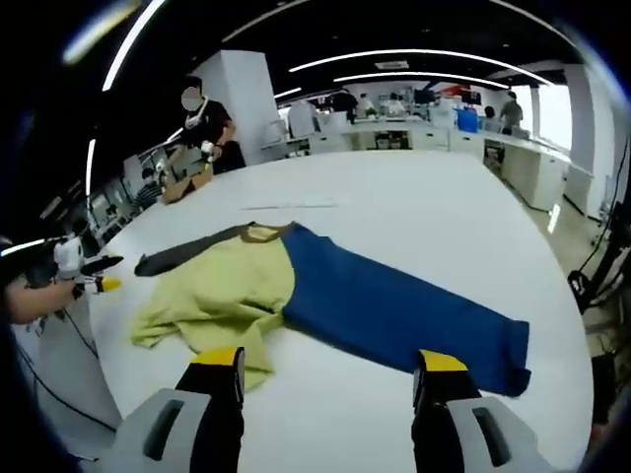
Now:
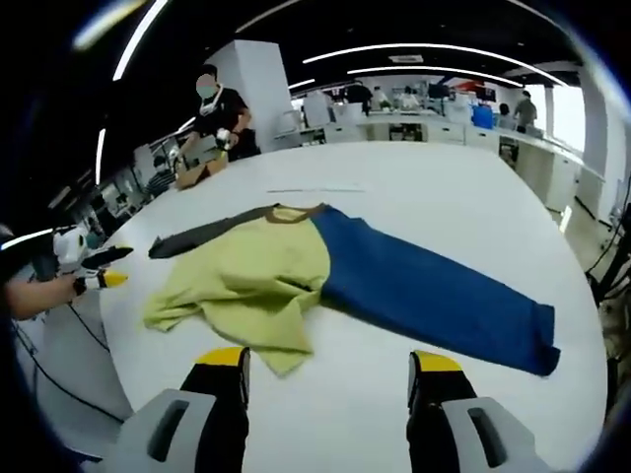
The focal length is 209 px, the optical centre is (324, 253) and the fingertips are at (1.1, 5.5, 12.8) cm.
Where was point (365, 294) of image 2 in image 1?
[325, 315]
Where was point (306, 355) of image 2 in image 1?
[268, 373]
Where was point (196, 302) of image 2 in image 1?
[174, 321]
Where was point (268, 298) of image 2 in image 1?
[236, 319]
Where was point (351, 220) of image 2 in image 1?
[319, 238]
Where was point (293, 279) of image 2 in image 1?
[257, 301]
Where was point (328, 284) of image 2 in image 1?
[289, 306]
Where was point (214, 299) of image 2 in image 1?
[189, 319]
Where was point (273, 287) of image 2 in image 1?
[237, 310]
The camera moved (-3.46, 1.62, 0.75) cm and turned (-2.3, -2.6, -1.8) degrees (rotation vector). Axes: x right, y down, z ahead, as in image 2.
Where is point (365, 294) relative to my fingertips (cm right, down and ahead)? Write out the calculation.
In image 1: (325, 315)
Lens distortion: small
Corrected for the turn = (325, 315) rotated by (2.3, 2.6, 1.8) degrees = (333, 306)
Shift in x = 333 - 365 = -32 px
Pixels from centre = 333 - 324 = 9 px
Depth = (focal length * move right - pixels from centre * move ahead) / shift = (209 * (-3.46) - 9 * 0.75) / (-32) = (-723.14 - 6.75) / (-32) = -729.89 / (-32) = 22.8 cm
Right of the camera = (x - centre x) * depth / focal length = (365 - 324) * 22.8 / 209 = 4.5 cm
Down from the camera = (y - centre y) * depth / focal length = (294 - 253) * 22.8 / 209 = 4.5 cm
From the fingertips = (right, down, depth) - fingertips = (4.5, 4.5, 22.8) - (1.1, 5.5, 12.8) = (3.4, -1.0, 10.0) cm
Would the fingertips close on that exact spot? no
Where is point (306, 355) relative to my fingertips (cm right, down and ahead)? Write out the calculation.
In image 1: (268, 373)
Lens distortion: too large to triangulate
Depth: about 17.9 cm
Right of the camera: about -1.7 cm
Down from the camera: about 9.5 cm
From the fingertips = (right, down, depth) - fingertips = (-1.7, 9.5, 17.9) - (1.1, 5.5, 12.8) = (-2.8, 4.0, 5.1) cm
Would the fingertips close on that exact spot? no
